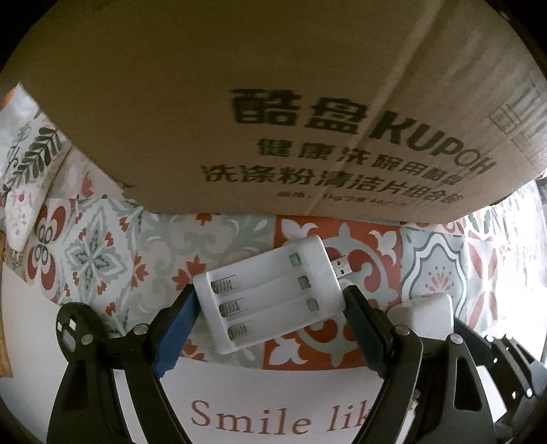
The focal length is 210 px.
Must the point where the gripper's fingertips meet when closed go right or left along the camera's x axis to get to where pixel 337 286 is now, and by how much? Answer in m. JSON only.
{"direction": "right", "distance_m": 0.036}

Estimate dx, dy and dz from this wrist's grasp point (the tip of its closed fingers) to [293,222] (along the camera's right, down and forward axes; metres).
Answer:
(0.014, -0.041, 0.002)

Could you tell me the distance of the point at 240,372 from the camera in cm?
10.6

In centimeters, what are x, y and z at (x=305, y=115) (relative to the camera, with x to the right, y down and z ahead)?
(0.9, -3.0, 4.7)

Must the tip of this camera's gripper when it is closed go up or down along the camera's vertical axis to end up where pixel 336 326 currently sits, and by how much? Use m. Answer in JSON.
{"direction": "down", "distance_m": 0.023}

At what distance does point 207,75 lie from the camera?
0.034m

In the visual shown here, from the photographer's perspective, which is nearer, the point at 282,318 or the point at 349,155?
the point at 349,155

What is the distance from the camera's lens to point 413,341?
0.060 metres

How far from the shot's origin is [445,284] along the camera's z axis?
125mm

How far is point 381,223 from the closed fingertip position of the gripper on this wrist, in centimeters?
8.9

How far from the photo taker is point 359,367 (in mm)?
109

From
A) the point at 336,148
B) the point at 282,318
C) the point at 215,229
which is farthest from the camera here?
the point at 215,229

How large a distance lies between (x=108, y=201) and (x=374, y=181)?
0.181 metres

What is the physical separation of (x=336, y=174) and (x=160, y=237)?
0.113 metres

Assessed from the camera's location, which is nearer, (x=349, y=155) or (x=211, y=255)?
(x=349, y=155)

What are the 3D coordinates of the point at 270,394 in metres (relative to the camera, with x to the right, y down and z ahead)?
(0.000, 0.101, 0.102)

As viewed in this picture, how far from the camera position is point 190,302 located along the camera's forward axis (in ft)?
0.323

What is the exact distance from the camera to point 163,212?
0.121 meters

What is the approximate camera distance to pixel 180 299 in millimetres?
95

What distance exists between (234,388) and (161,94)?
0.476ft

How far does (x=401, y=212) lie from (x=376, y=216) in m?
0.017

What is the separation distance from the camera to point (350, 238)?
13.2 centimetres

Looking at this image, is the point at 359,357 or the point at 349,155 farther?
the point at 359,357

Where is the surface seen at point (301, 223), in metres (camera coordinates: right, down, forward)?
(0.019, -0.006, 0.133)

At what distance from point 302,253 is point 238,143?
7.0cm

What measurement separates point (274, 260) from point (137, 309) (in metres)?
0.097

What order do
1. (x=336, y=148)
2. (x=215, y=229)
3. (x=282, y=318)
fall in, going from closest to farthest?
(x=336, y=148) < (x=282, y=318) < (x=215, y=229)
